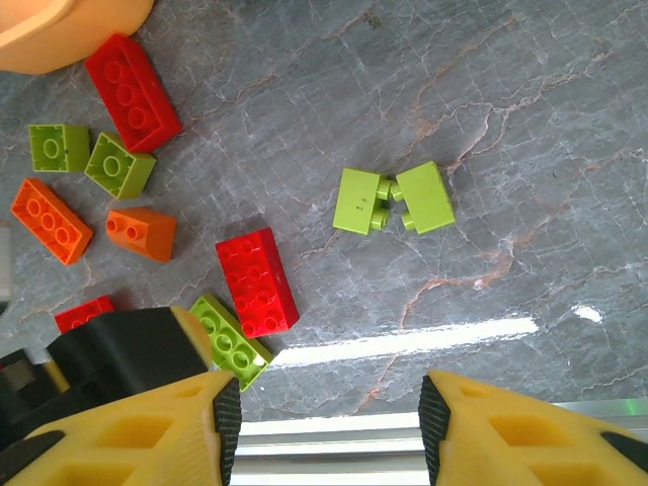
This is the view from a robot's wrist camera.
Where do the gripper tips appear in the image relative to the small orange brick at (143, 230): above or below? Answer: The gripper tips appear below the small orange brick at (143, 230) in the image.
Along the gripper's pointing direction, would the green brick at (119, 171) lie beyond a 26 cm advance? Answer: No
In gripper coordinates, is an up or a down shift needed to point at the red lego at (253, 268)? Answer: To aim directly at the red lego at (253, 268), the end effector must shift, in its own frame, down.
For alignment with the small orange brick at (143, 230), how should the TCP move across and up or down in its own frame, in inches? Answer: The gripper should go 4.6 in to the left and 1.2 in down.
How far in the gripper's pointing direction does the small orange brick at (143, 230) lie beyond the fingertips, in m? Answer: That'd be 0.157 m.
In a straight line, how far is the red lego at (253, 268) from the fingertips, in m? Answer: 0.153 m.
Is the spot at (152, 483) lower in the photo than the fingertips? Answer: Yes.
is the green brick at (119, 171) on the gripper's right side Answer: No
